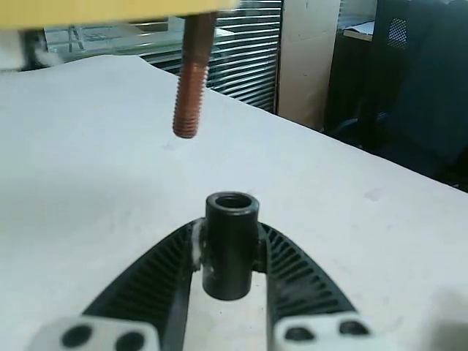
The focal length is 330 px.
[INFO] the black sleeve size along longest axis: 1.7 inches
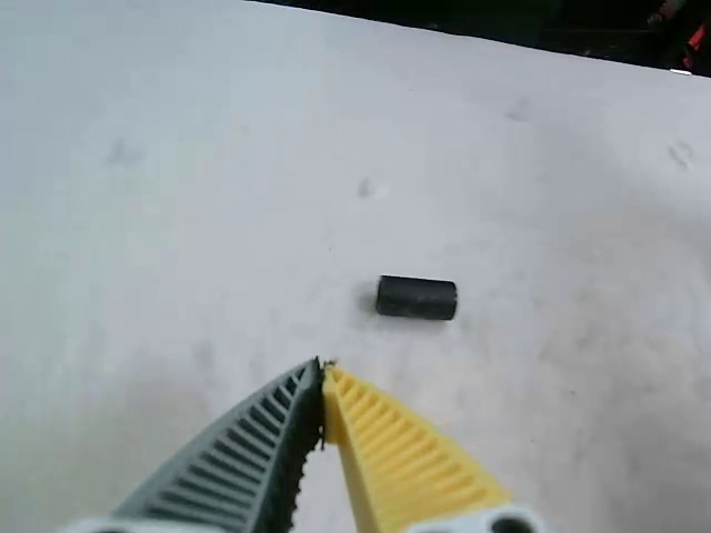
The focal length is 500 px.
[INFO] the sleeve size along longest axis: 1.5 inches
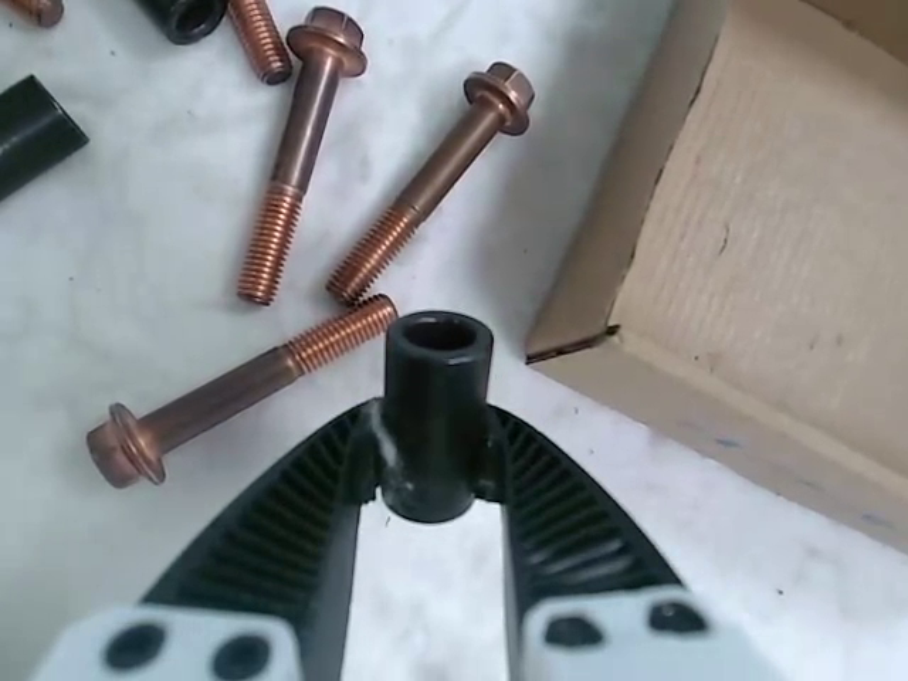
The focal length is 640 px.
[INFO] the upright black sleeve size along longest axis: 1.7 inches
